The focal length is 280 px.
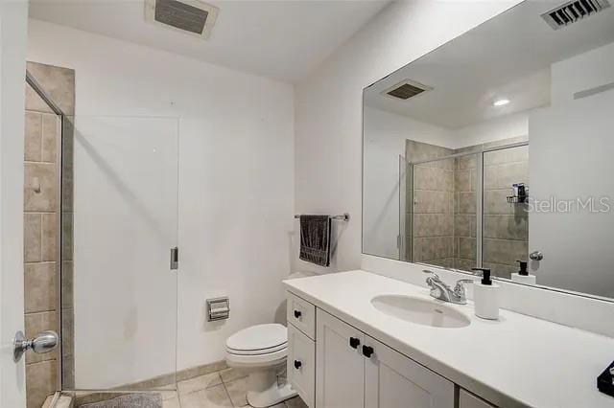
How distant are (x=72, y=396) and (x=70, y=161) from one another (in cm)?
144

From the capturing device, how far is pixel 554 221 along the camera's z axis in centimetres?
100

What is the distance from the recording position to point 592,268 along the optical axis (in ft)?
2.97

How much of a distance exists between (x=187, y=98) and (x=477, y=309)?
87.4 inches

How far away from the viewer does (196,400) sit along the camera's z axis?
71.1 inches

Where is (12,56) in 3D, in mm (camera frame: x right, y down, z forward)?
(-643, -322, 615)

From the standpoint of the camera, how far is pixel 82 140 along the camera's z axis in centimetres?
176

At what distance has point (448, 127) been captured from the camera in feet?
4.54

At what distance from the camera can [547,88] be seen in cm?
102

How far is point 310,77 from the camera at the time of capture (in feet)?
7.73

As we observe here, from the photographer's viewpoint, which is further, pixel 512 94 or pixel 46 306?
pixel 46 306

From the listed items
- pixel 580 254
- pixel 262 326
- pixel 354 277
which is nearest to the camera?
pixel 580 254

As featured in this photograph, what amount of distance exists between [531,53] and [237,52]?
176 cm

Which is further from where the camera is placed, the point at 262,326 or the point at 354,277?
the point at 262,326

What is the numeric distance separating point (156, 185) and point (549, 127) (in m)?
2.09

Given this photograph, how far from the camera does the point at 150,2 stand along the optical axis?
155 centimetres

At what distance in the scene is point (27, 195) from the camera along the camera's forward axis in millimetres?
1603

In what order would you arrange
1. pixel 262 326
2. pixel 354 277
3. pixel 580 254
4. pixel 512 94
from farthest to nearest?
pixel 262 326, pixel 354 277, pixel 512 94, pixel 580 254

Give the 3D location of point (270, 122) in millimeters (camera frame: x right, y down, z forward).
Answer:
(-323, -717, 2459)

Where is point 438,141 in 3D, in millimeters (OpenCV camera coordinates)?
(670, -319, 1429)

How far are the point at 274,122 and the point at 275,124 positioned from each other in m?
0.03

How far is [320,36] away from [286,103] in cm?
75
